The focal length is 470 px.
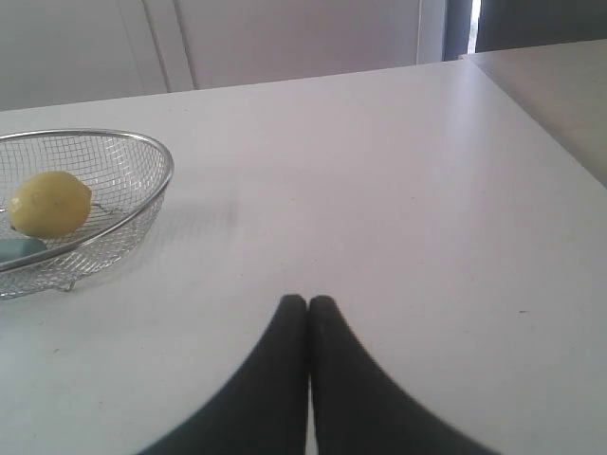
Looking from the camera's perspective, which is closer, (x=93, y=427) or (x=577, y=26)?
(x=93, y=427)

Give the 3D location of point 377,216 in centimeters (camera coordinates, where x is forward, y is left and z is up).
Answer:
(41.0, -6.7, -0.9)

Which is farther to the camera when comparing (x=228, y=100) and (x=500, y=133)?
(x=228, y=100)

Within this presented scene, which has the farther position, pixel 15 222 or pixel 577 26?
pixel 577 26

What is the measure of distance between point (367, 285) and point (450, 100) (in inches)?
13.79

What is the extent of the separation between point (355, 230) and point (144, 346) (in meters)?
0.19

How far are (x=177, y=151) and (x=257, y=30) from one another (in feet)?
1.77

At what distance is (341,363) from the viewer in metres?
0.08

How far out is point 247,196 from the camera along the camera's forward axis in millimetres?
455

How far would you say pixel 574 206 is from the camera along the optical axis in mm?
400

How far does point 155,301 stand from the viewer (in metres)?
0.35

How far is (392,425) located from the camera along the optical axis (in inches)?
2.48

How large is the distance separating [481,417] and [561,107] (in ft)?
1.42

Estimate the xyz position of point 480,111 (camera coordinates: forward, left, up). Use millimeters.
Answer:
(563, -213, 114)

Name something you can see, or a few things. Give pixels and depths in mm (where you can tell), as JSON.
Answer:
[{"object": "basket", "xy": [156, 185]}, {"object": "peeler handle", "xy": [19, 249]}, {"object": "lemon", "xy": [49, 203], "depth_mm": 405}]

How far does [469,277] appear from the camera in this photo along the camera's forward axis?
0.34 meters

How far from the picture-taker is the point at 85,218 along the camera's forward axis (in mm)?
434

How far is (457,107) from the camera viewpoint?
1.898 ft
